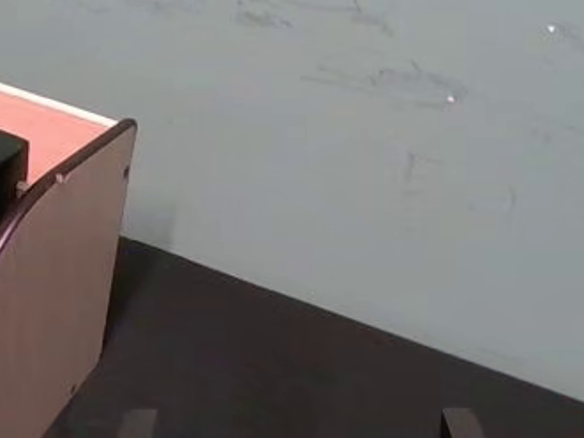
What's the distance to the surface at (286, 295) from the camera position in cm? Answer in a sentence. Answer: The depth is 47.5 centimeters.
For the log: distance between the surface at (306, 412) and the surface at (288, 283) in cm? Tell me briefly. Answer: Approximately 11.8 centimeters.
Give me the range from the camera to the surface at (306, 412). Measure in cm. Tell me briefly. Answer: Maybe 36.9 centimeters.
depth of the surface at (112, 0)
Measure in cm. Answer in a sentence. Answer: Its depth is about 41.7 centimeters.
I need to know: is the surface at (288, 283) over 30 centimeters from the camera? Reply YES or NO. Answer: YES
